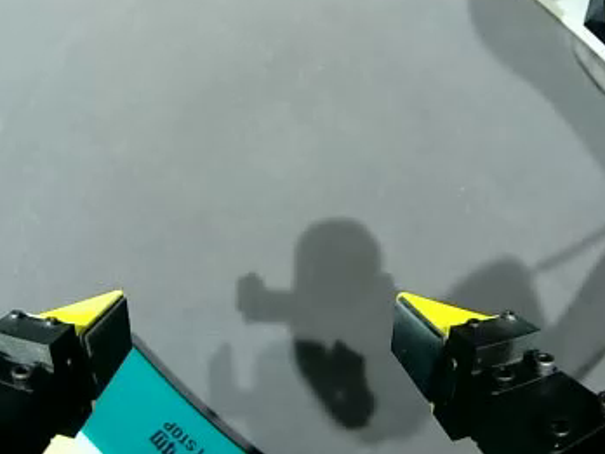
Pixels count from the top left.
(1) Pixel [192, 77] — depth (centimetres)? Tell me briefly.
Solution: It's 34 centimeters away.
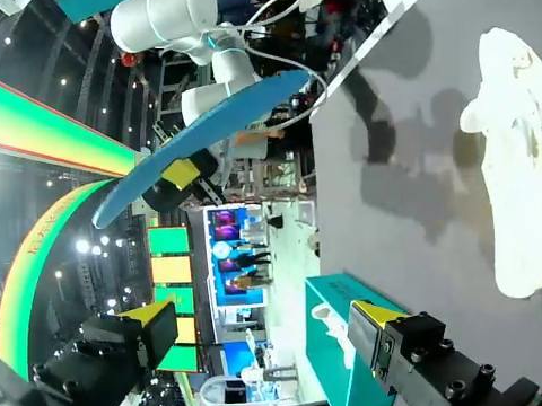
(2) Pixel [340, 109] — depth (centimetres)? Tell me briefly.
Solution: It's 70 centimeters away.
